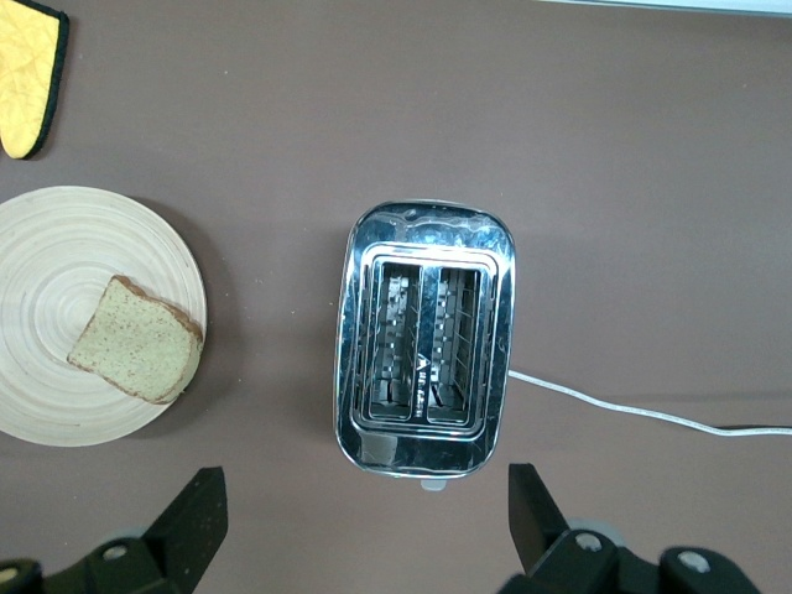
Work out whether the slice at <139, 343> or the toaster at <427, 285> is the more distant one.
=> the slice
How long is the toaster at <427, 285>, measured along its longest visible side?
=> 246 millimetres
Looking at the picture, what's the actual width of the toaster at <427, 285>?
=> 154 millimetres
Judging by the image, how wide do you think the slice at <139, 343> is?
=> 137 millimetres
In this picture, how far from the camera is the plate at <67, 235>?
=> 567 millimetres
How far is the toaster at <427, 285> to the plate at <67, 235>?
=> 449 millimetres
